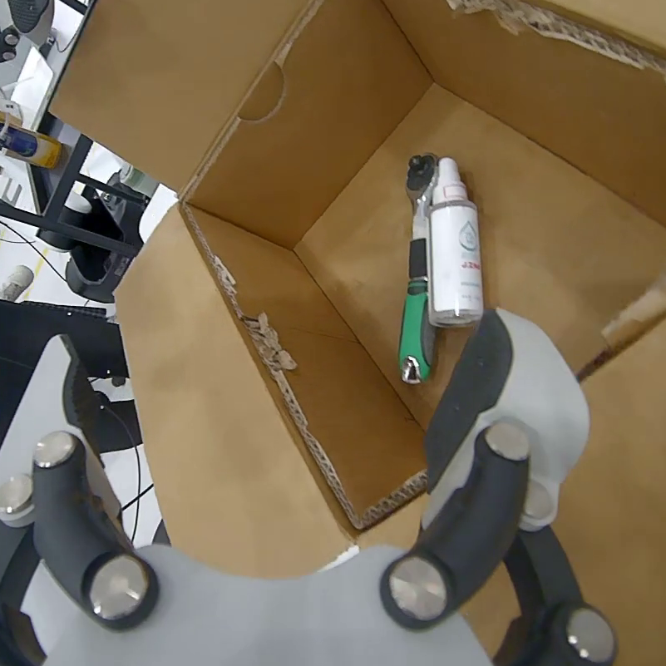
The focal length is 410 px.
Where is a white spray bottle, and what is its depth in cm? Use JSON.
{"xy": [456, 249], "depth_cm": 31.5}
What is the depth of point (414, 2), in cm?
27.8
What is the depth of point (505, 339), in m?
0.085
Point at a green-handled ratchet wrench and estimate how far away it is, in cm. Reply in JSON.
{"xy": [416, 289], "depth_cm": 34.4}
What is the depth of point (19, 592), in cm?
6.9
